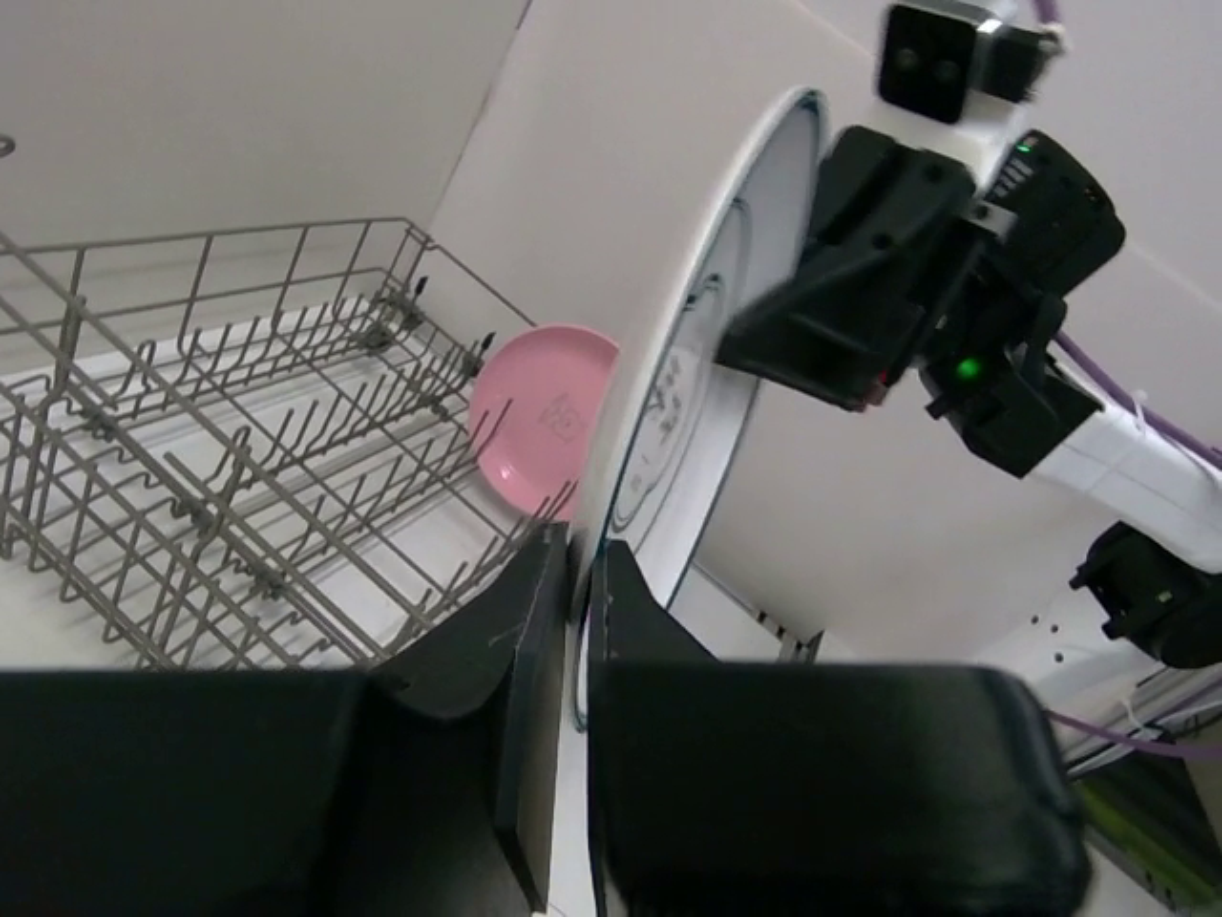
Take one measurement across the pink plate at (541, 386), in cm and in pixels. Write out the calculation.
Actual size ≈ 18.8 cm
Edge pixels: (506, 502), (559, 324)
Size in pixels = √((559 - 506)² + (502 - 324)²) = 186 px
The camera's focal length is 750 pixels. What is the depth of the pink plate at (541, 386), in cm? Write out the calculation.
Distance from the camera = focal length × actual size / size in pixels = 750 × 18.8 / 186 = 75.8 cm
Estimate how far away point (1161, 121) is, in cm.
65.6
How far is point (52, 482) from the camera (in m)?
0.53
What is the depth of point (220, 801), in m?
0.03
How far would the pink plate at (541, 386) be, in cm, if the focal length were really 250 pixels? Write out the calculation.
Distance from the camera = focal length × actual size / size in pixels = 250 × 18.8 / 186 = 25.3 cm
